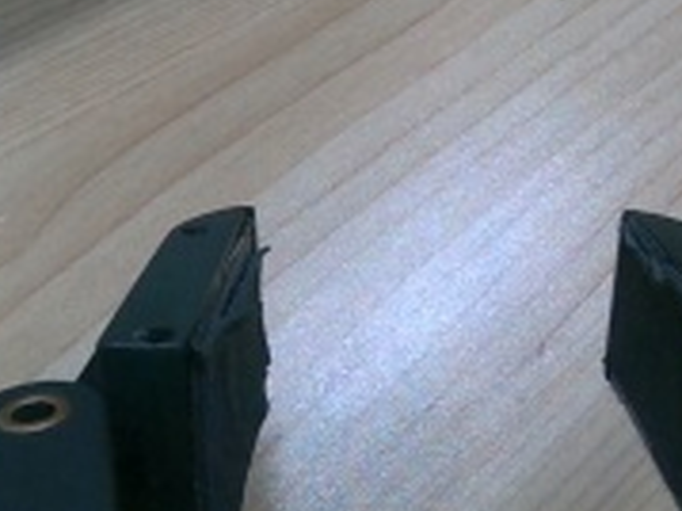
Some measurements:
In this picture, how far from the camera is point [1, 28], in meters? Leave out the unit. 0.164
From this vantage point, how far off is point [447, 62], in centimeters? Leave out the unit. 16.6
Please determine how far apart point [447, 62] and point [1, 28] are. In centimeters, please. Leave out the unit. 8.7
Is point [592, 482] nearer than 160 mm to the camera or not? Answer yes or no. yes
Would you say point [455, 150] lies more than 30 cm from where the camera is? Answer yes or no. no
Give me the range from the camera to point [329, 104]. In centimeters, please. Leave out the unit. 15.8
